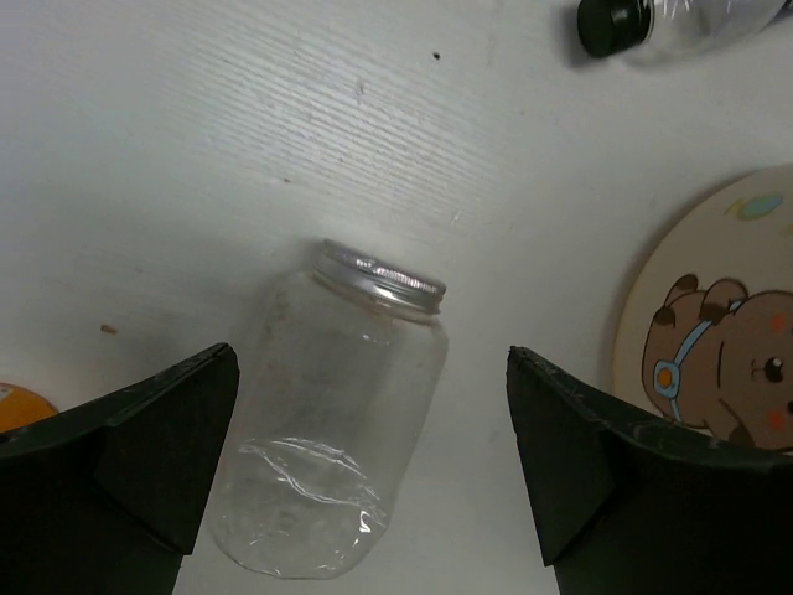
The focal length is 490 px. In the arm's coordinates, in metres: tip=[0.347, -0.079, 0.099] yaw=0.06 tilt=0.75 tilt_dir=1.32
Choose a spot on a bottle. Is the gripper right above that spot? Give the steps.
Bottle: pixel (335, 422)
Spot straight below the gripper: (349, 332)
Offset right in the image: about -0.006 m
Offset up in the image: about -0.035 m
Image right, in the arm's axes = (cos(yaw), sin(yaw)) = (cos(0.06), sin(0.06)) = (0.998, 0.060)
Image up, in the arm's axes = (-sin(yaw), cos(yaw)) = (-0.060, 0.998)
Move = offset right * image right + offset up * image up = -0.006 * (0.998, 0.060) + (-0.035) * (-0.060, 0.998) = (-0.004, -0.035) m
Target = tip + move = (0.347, -0.079) + (-0.004, -0.035) = (0.343, -0.114) m
Distance to move = sqrt((-0.004)^2 + (-0.035)^2) = 0.035 m
Lined up (within 0.02 m)? 0.035 >= 0.02, so no
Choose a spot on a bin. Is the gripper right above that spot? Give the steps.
Bin: pixel (731, 360)
Spot straight below the gripper: (349, 332)
Offset right in the image: about 0.146 m
Offset up in the image: about -0.013 m
Image right, in the arm's axes = (cos(yaw), sin(yaw)) = (cos(0.06), sin(0.06)) = (0.998, 0.060)
Image up, in the arm's axes = (-sin(yaw), cos(yaw)) = (-0.060, 0.998)
Move = offset right * image right + offset up * image up = 0.146 * (0.998, 0.060) + (-0.013) * (-0.060, 0.998) = (0.146, -0.004) m
Target = tip + move = (0.347, -0.079) + (0.146, -0.004) = (0.493, -0.083) m
Distance to move = sqrt(0.146^2 + (-0.004)^2) = 0.146 m
Lined up (within 0.02 m)? 0.146 >= 0.02, so no
